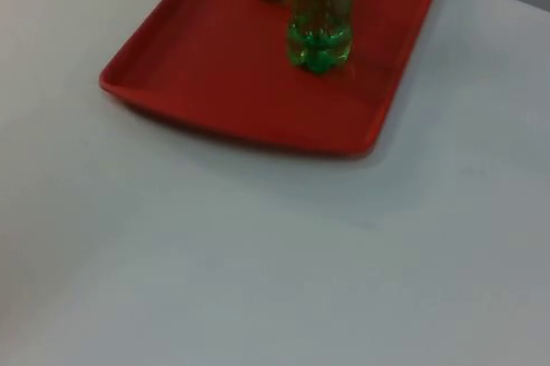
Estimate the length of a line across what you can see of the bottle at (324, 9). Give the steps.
True size ≈ 5.2 cm
Endpoints: (292, 8), (351, 10)
Size in the image = √((351 - 292)² + (10 - 8)²) = 59 px
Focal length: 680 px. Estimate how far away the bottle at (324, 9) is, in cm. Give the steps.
Depth = focal length × true size / size in the image = 680 × 5.2 / 59 = 59.9 cm
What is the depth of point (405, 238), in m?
0.51
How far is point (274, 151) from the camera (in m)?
0.58
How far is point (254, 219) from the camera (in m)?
0.53
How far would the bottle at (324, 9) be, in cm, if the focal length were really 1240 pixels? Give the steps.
Depth = focal length × true size / size in the image = 1240 × 5.2 / 59 = 109.3 cm
